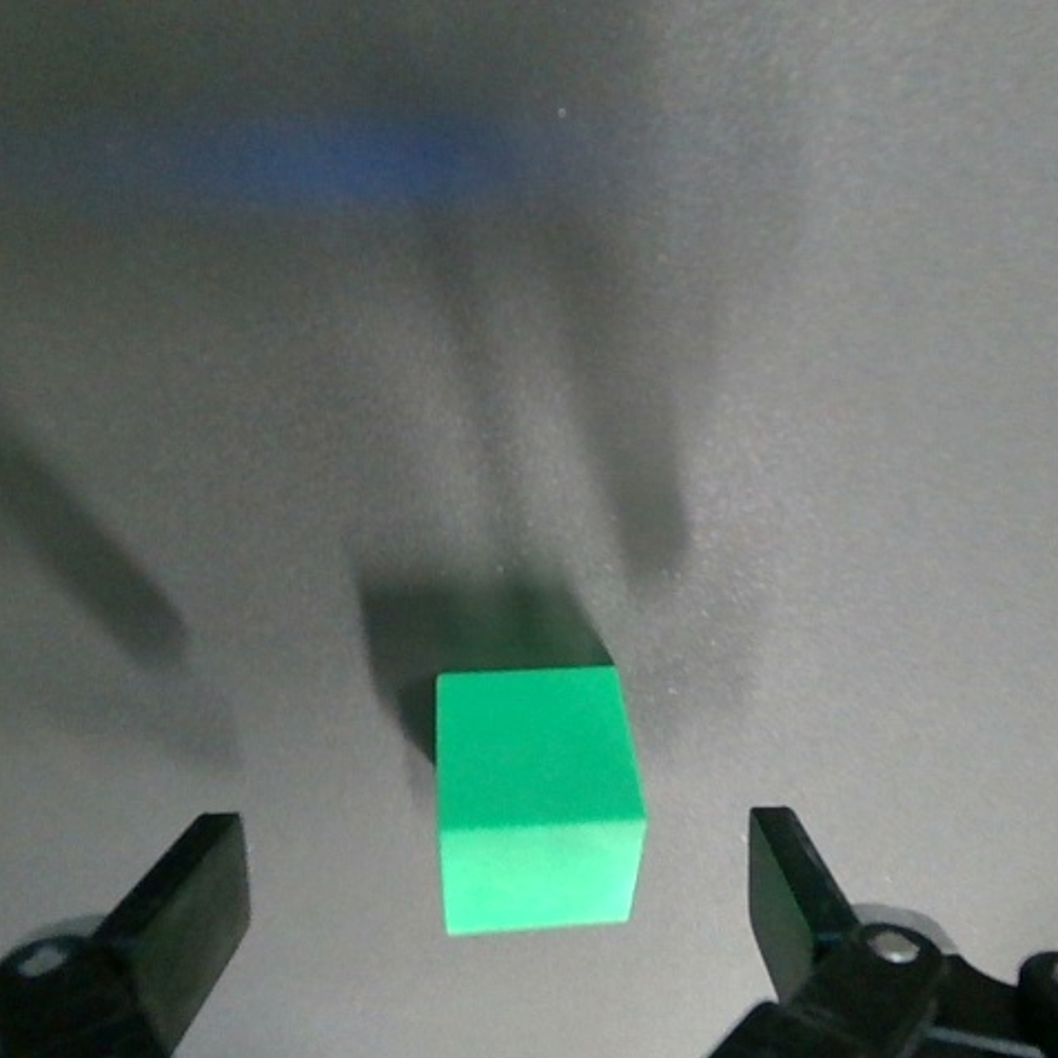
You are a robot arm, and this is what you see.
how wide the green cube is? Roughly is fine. 3 cm.
